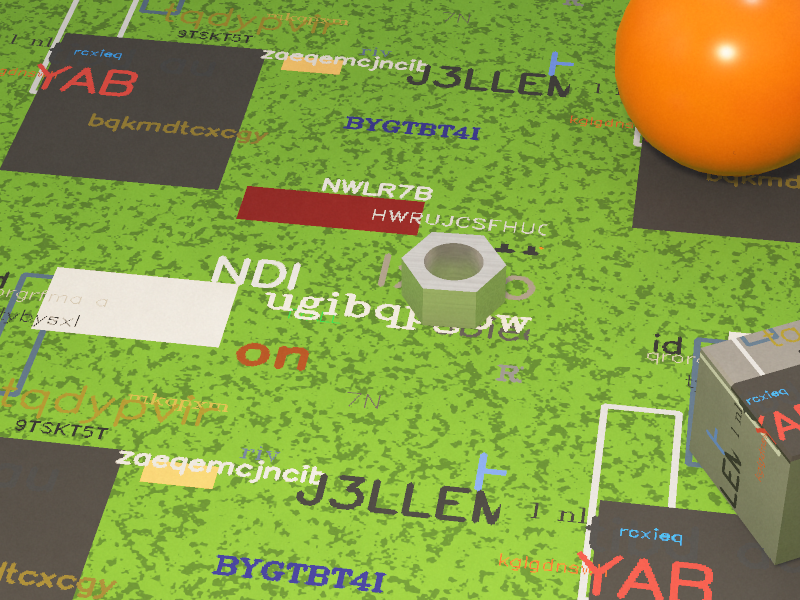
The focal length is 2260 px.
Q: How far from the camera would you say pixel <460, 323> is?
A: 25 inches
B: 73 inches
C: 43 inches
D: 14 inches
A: A: 25 inches
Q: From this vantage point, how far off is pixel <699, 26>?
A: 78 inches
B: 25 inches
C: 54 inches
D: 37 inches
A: B: 25 inches
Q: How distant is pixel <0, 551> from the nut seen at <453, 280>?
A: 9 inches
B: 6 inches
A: B: 6 inches
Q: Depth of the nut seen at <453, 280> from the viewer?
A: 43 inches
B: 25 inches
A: B: 25 inches
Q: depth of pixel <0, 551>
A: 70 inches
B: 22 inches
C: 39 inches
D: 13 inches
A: B: 22 inches
